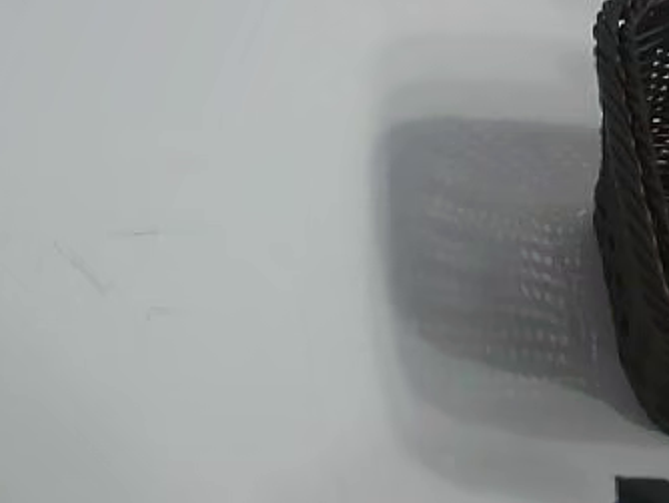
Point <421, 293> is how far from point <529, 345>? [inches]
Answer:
2 inches
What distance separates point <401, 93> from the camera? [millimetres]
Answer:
538 millimetres
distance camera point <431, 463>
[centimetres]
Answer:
40 centimetres
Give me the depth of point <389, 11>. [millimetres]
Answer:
580 millimetres
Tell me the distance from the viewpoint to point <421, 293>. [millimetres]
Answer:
452 millimetres
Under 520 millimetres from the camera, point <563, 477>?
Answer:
Yep
